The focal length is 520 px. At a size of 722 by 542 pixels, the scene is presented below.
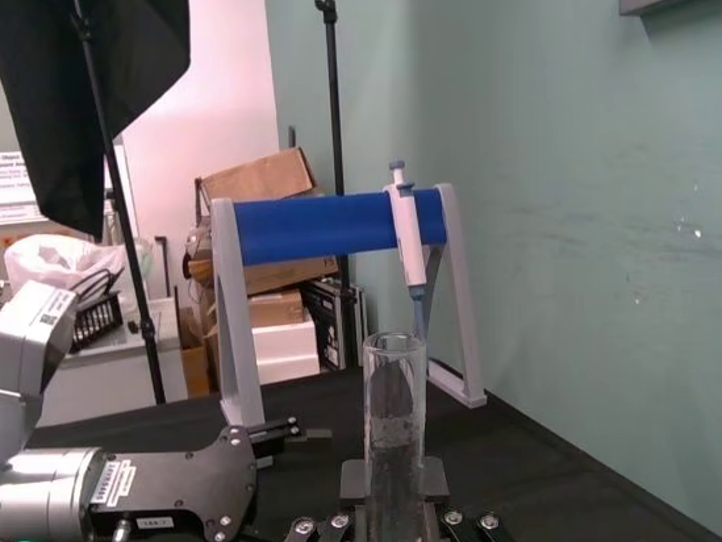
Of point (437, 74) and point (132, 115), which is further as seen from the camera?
point (437, 74)

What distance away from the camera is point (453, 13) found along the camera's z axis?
112.2 centimetres

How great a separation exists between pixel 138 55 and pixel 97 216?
1.160 ft

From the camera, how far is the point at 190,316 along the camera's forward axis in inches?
94.48

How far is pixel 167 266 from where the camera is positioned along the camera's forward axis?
2.540m

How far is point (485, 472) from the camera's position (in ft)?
1.662

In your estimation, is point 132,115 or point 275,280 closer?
point 132,115

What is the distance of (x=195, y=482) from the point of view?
0.319 m

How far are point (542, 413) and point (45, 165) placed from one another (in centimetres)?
107.5

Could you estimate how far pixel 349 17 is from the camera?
1.623 metres

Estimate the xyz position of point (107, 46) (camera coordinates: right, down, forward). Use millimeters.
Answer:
(-519, -458, 1070)

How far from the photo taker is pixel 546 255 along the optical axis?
0.955 m

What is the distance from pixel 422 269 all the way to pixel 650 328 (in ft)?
1.336

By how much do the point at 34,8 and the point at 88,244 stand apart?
595 mm

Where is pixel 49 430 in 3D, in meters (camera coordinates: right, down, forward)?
(-0.392, 0.201, 0.638)

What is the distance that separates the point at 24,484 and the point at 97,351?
89.2 cm

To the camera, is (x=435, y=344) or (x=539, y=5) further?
(x=435, y=344)

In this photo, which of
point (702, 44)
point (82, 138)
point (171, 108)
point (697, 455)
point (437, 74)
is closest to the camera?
point (702, 44)

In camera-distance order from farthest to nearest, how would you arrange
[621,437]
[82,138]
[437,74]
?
[437,74] → [82,138] → [621,437]

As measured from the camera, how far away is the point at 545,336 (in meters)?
0.987

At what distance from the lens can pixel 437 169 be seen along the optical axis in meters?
1.264

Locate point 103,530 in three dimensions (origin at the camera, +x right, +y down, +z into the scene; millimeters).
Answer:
(-158, 160, 309)

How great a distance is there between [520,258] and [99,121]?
2.945 feet
